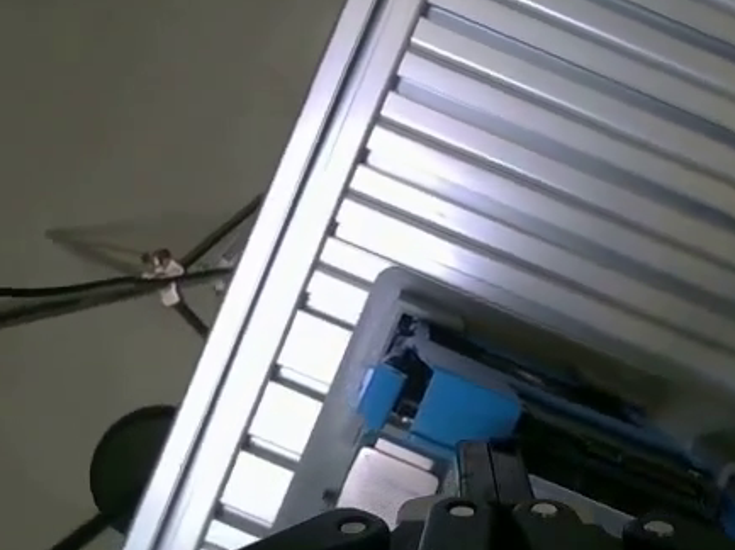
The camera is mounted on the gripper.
A string stretched from pixel 469,477 to pixel 11,438 would measure 129 cm.
Between pixel 359,488 and pixel 146,299, the distance is 95 cm.
Seen from the camera, pixel 146,299 lies at a depth of 120 cm.
Seen from the camera, pixel 469,477 lies at a depth of 14 cm.
Between pixel 359,488 and pixel 11,438, the one more in the foreground is pixel 359,488.
From the look of it, pixel 199,296 is 115 cm from the camera.
Ranking pixel 189,301 and pixel 201,523 by depth, the farther comes out as pixel 189,301.
